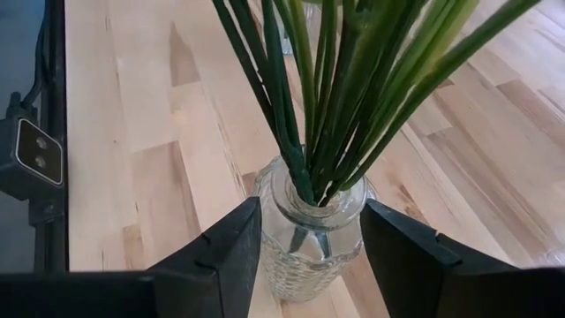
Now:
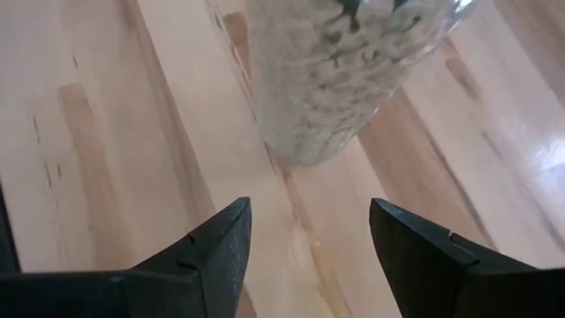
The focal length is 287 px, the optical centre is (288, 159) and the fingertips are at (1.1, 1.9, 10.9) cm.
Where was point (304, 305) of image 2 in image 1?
out of view
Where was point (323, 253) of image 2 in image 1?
out of view
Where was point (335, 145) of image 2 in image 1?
[319, 289]
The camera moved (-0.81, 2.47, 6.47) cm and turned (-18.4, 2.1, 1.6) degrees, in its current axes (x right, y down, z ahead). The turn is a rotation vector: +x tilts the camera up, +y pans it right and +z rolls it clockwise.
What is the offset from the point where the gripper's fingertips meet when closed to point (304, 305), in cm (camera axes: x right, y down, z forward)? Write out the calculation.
In image 1: out of view, so can't triangulate
Depth ≈ 14.2 cm
Right of the camera = (x − centre x) × depth / focal length = (304 − 288) × 14.2 / 287 = 0.8 cm
Down from the camera = (y − centre y) × depth / focal length = (305 − 159) × 14.2 / 287 = 7.2 cm
Offset = (right, down, depth) − fingertips = (0.8, 7.2, 14.2) − (1.1, 1.9, 10.9) = (-0.3, 5.3, 3.3) cm
Between the fingers? no
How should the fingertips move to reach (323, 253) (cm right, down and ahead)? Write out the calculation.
In image 1: out of view, so can't triangulate
Depth ≈ 14.8 cm
Right of the camera = (x − centre x) × depth / focal length = (323 − 288) × 14.8 / 287 = 1.8 cm
Down from the camera = (y − centre y) × depth / focal length = (253 − 159) × 14.8 / 287 = 4.8 cm
Offset = (right, down, depth) − fingertips = (1.8, 4.8, 14.8) − (1.1, 1.9, 10.9) = (0.7, 2.9, 3.9) cm
Between the fingers? no
